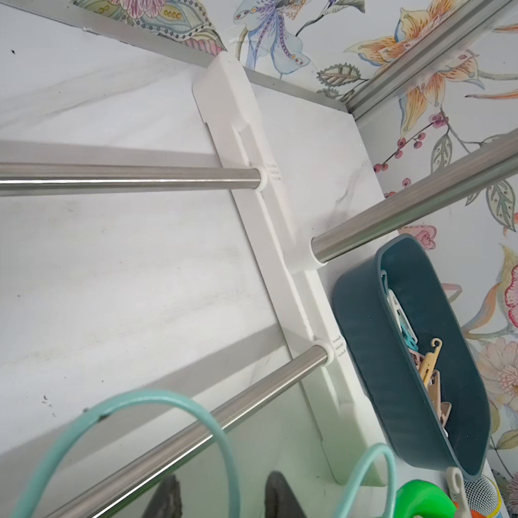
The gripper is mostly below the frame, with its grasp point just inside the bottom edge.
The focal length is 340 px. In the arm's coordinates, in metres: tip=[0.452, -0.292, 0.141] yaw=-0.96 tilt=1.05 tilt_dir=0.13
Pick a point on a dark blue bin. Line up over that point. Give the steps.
Dark blue bin: at (391, 382)
Going straight down, the gripper lands at: (101, 480)
Error right in the picture: about 0.287 m
Error up in the picture: about 0.076 m
Picture right, in the arm's axes = (cos(yaw), sin(yaw)) = (cos(-0.96), sin(-0.96)) = (0.574, -0.819)
Picture up, in the arm's axes = (-sin(yaw), cos(yaw)) = (0.819, 0.574)
Move = error right * picture right + error up * picture up = 0.287 * (0.574, -0.819) + 0.076 * (0.819, 0.574) = (0.227, -0.191) m
New position = tip + move = (0.452, -0.292) + (0.227, -0.191) = (0.679, -0.483) m
Length of the move = sqrt(0.227^2 + (-0.191)^2) = 0.297 m
Already lined up (within 0.02 m)? 0.297 >= 0.02, so no
